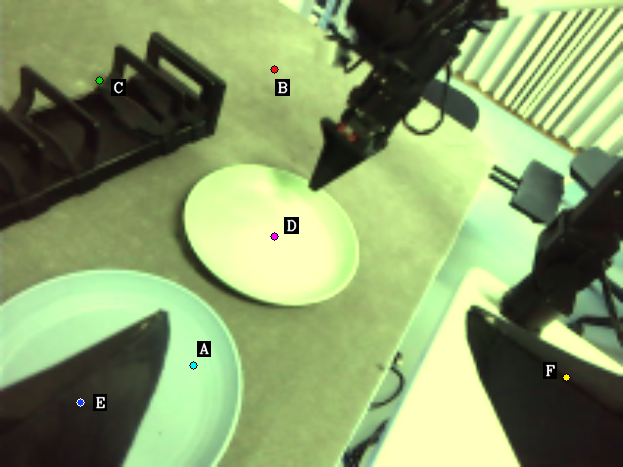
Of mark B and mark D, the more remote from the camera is mark B.
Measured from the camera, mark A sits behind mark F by 11.4 inches.
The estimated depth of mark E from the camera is 3.5 inches.
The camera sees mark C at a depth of 22.9 inches.
